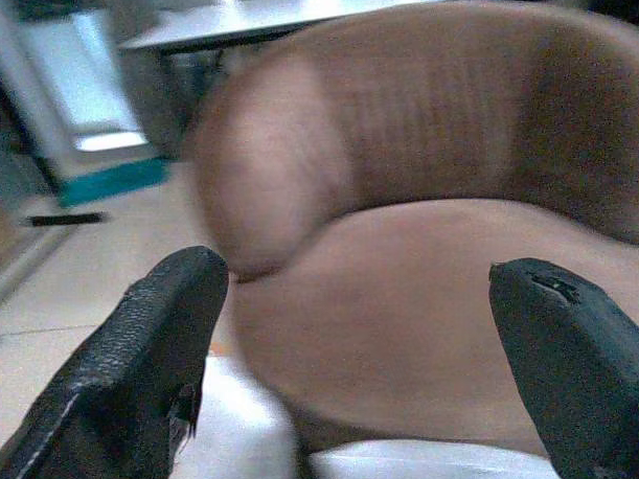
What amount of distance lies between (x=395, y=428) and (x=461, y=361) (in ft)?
0.394

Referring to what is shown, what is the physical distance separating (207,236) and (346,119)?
1.149ft

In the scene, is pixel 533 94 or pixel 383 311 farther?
pixel 533 94

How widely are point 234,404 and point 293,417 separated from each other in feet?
0.276

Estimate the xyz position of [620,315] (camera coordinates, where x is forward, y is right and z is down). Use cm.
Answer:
(7.2, 5.2, 1.3)

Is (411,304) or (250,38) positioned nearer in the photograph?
(411,304)

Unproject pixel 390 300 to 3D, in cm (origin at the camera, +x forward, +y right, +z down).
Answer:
(63.8, 10.6, 9.2)

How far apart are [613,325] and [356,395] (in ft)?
1.713

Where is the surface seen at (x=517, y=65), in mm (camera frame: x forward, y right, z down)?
(790, 369, -325)

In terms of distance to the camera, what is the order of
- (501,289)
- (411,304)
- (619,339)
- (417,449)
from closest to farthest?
(619,339)
(501,289)
(417,449)
(411,304)

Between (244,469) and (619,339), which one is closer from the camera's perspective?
(619,339)

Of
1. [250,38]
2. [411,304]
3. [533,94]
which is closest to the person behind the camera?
[411,304]

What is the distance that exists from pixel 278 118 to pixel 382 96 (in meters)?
0.211

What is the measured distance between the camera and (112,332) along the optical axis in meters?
0.066

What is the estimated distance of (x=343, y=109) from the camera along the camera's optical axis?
82.5 cm

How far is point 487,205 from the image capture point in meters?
0.848

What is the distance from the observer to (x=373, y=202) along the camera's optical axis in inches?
35.19

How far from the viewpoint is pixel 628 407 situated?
6.1 centimetres

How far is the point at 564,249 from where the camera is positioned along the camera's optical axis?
0.708 m

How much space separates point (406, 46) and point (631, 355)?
2.831ft

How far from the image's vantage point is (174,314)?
0.071 meters

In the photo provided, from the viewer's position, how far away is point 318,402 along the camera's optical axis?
0.571 m

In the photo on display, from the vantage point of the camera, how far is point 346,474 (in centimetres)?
48.7
